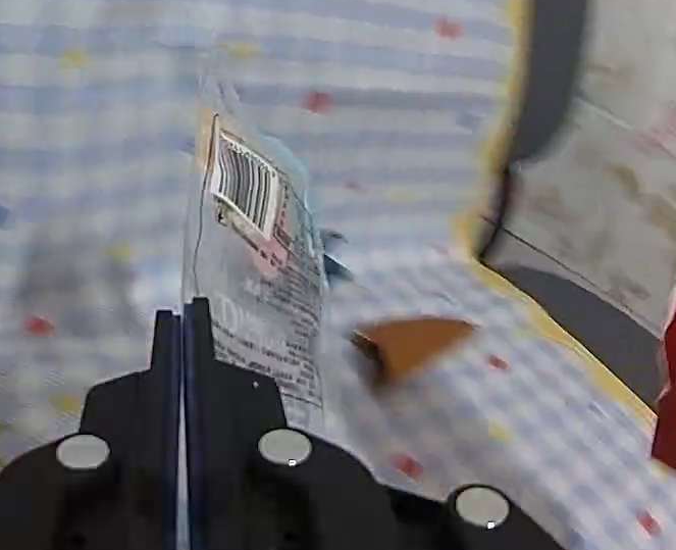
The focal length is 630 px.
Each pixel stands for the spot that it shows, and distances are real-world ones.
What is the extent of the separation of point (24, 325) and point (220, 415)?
0.302m

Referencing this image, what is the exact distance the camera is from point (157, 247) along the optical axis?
400 millimetres

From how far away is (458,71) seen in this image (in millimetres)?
476

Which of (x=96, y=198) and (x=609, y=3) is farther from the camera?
(x=609, y=3)

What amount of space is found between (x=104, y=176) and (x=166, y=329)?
0.823ft

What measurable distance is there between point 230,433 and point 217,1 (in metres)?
0.305

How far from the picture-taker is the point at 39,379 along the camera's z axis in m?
0.294

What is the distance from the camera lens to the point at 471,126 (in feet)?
1.682

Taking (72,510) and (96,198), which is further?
(96,198)

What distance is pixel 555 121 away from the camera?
0.575 metres

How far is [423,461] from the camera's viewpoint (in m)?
0.341

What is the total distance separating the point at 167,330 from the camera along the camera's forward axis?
115mm

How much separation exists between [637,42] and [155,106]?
0.547 metres

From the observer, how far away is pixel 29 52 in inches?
10.41

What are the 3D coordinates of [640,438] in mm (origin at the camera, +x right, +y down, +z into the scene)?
(229, 125, 418)

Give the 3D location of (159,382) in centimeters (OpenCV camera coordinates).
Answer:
(-2.8, 1.8, 9.9)

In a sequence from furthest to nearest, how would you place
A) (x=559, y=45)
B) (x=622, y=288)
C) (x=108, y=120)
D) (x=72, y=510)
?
(x=622, y=288) → (x=559, y=45) → (x=108, y=120) → (x=72, y=510)

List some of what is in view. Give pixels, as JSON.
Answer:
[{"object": "clear wrapper", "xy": [261, 244]}]
